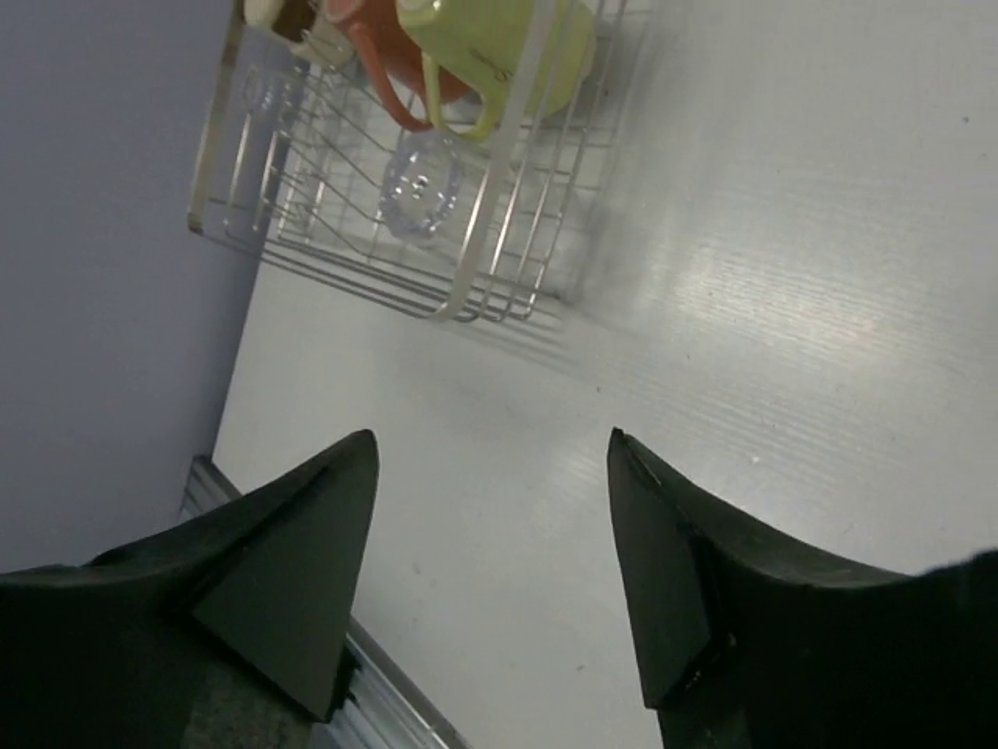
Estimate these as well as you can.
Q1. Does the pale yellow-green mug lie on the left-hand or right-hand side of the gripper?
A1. Left, no doubt.

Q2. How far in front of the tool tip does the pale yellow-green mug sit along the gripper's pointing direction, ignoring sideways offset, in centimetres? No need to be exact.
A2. It's 29 cm.

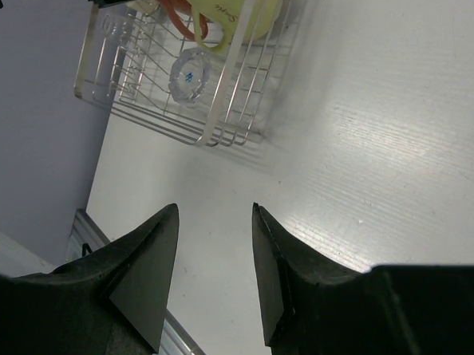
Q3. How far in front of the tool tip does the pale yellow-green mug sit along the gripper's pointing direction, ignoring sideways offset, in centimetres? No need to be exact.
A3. It's 28 cm.

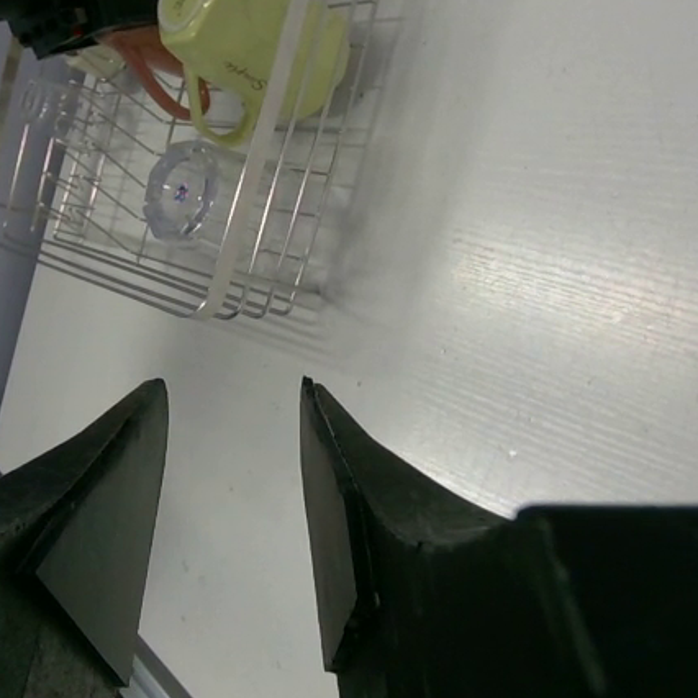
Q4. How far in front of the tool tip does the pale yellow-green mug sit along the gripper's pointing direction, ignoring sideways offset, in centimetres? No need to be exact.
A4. It's 30 cm.

